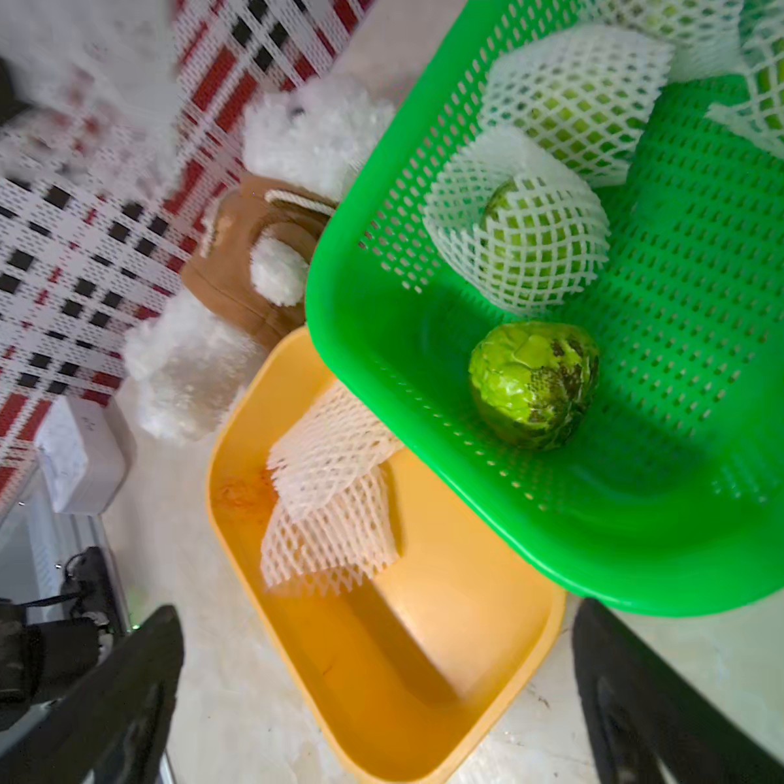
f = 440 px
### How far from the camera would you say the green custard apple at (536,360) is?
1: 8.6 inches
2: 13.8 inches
1

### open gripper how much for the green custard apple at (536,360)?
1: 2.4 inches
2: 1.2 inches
1

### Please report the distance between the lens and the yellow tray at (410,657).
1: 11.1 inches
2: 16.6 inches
1

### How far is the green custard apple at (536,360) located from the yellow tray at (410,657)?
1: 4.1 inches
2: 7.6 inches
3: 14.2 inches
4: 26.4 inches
2

